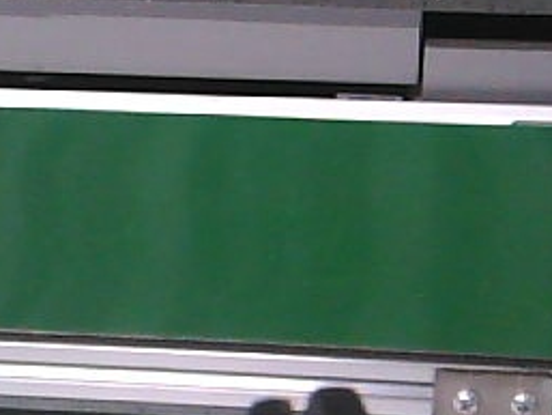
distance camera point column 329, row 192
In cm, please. The camera is 36.8 cm from point column 329, row 192.
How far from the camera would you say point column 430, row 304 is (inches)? I'd say 12.2 in.
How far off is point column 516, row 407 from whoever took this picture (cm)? Somewhere near 28.9 cm.
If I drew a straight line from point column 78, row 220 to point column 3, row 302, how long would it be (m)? Best guess: 0.048 m.
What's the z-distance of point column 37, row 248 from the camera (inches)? 13.5 in from the camera.
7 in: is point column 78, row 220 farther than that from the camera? yes
